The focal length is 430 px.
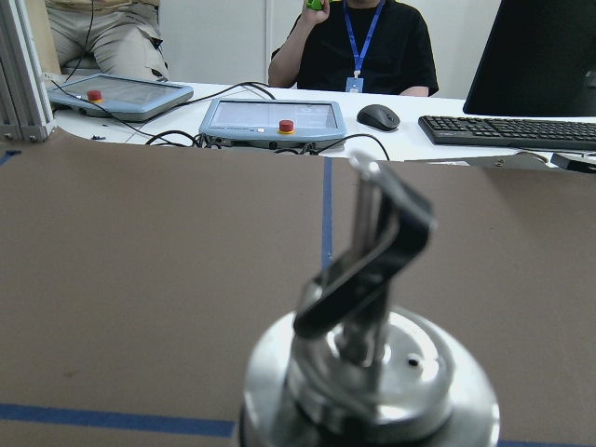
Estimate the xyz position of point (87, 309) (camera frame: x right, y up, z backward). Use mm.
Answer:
(-161, -67, -327)

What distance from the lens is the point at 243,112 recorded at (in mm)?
950

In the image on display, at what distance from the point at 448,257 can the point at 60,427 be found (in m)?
0.333

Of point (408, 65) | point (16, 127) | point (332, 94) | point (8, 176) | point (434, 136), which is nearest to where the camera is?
point (8, 176)

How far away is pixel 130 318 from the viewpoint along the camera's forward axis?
0.322 meters

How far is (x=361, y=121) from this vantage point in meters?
1.013

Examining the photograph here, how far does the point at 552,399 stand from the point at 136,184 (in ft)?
1.452

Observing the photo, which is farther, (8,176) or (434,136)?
(434,136)

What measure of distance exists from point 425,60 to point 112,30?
1.053 m

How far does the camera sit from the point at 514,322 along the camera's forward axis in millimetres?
339

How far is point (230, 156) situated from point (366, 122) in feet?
1.705

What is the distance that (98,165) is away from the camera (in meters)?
0.533

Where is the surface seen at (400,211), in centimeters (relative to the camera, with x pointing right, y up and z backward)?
(3.8, 0.4, -16.2)

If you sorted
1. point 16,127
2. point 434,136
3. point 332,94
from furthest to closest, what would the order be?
point 332,94, point 434,136, point 16,127

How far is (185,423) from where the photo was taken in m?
0.254

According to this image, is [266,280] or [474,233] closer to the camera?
[266,280]

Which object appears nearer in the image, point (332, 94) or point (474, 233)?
point (474, 233)

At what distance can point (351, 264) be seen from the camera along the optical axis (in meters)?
0.176

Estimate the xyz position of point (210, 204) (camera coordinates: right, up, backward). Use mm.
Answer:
(-96, 19, -468)

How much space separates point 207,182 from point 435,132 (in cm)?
60.3

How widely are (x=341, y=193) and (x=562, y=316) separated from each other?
25.1 cm

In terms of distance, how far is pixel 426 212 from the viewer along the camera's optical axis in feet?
0.536

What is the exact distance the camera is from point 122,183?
49.5 cm
